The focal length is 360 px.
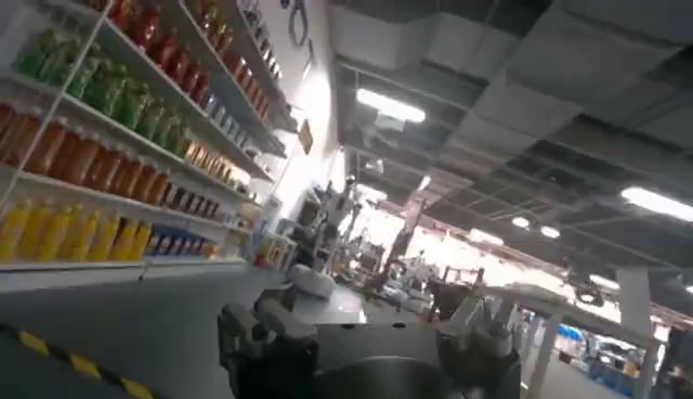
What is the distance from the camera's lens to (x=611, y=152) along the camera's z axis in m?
4.181

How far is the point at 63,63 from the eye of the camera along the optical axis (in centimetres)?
125.5

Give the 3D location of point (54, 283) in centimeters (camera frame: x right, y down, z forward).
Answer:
(-123.3, 31.9, 147.6)

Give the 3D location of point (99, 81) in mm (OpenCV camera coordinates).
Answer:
(-1023, -506, 1442)

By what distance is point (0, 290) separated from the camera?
4.097ft

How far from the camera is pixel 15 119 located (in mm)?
1214

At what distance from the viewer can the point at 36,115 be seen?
127.1 centimetres

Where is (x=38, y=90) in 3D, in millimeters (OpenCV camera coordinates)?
(-1090, -404, 1238)

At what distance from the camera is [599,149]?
4223 mm

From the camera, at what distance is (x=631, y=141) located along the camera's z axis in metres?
4.146

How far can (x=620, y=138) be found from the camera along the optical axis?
418.7 cm

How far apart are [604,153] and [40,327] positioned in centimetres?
512.8

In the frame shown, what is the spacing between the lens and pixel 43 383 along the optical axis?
0.855 m

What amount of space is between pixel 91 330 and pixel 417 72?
16.595ft
